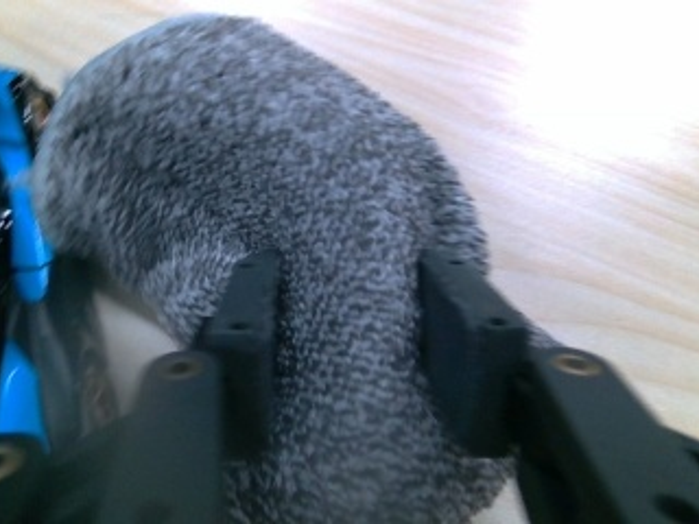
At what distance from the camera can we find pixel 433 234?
10.1 centimetres

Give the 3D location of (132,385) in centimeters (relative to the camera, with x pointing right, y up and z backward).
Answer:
(-5.6, -3.2, -11.7)

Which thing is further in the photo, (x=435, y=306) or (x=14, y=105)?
(x=14, y=105)

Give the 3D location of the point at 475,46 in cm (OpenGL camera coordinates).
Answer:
(4.6, 8.0, -18.0)

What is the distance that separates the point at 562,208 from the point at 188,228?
0.382 ft

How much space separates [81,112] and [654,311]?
158mm

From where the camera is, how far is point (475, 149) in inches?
6.36

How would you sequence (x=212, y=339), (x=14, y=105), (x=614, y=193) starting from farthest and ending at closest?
(x=614, y=193)
(x=14, y=105)
(x=212, y=339)

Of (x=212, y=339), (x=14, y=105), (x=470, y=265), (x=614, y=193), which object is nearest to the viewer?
(x=212, y=339)

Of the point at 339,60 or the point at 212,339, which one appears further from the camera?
the point at 339,60

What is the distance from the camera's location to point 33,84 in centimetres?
13.6

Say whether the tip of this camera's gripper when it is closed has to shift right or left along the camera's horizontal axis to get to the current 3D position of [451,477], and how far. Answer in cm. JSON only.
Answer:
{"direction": "right", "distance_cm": 1.9}

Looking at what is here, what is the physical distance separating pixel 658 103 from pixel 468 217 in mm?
119

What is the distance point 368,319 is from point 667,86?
0.161m

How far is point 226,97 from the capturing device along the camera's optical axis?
0.095m

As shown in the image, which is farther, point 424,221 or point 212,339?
point 424,221

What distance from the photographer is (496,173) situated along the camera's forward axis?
158 millimetres

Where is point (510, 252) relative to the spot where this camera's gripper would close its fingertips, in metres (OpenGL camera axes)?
(0.050, 0.009, -0.035)

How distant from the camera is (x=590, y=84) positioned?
17.8 centimetres

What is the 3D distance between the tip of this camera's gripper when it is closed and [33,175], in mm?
84

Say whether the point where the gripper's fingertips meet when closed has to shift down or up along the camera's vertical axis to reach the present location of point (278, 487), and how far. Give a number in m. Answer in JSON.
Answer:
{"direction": "down", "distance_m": 0.032}

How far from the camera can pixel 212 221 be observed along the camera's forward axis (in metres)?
0.096

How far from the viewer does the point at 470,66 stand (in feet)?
0.577

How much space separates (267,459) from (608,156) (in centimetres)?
14.8

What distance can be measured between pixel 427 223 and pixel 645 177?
0.339ft

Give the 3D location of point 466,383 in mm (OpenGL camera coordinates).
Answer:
(18, -19, -74)

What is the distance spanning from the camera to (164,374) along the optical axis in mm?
63
